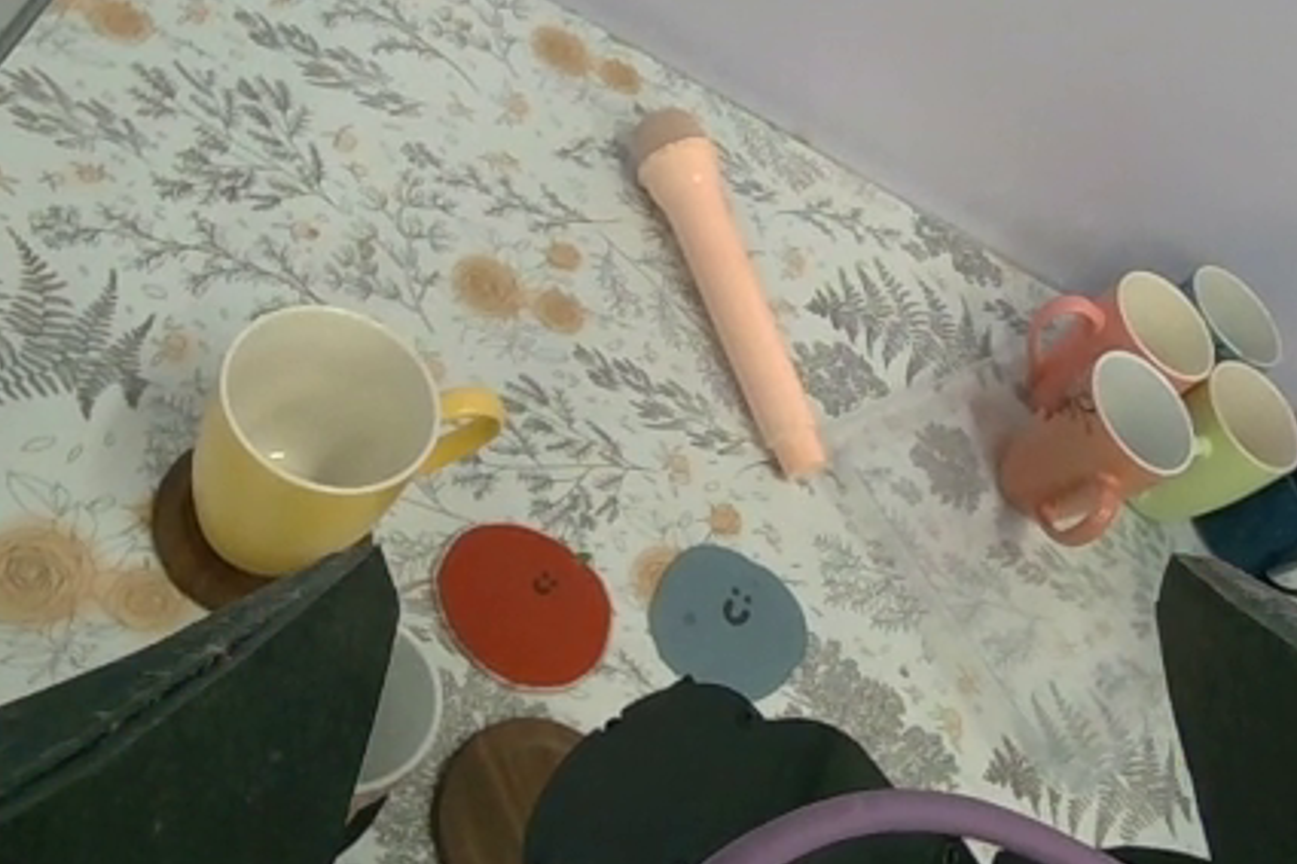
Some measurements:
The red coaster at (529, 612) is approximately 86 millimetres in width.
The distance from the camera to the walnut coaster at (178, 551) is 529 millimetres.
